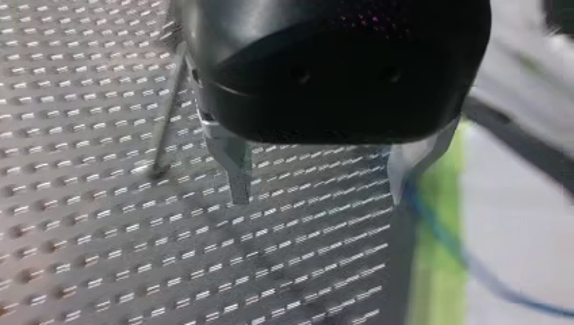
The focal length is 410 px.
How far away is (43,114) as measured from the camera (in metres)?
0.285

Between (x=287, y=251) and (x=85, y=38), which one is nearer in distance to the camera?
(x=287, y=251)

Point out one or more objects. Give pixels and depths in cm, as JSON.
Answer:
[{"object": "thin post", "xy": [168, 115], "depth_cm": 25.5}]

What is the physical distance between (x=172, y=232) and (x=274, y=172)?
10.0 cm

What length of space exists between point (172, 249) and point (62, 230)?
0.213 feet

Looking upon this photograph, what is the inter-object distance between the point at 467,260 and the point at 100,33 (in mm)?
379

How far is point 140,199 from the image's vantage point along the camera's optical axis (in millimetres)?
278

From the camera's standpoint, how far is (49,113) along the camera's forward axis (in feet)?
0.945

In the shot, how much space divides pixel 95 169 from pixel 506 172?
0.438m

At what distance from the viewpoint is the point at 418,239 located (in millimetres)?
365

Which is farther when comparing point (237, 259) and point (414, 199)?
point (414, 199)

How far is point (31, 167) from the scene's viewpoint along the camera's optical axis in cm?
26.1

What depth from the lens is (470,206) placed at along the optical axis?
42.2cm

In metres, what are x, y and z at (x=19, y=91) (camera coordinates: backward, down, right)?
(-0.288, -0.059, -0.190)

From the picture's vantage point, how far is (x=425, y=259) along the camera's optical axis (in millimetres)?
355

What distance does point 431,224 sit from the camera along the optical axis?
0.383 meters

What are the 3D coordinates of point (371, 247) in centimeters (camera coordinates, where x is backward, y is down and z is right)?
(-33.7, 5.9, 6.6)
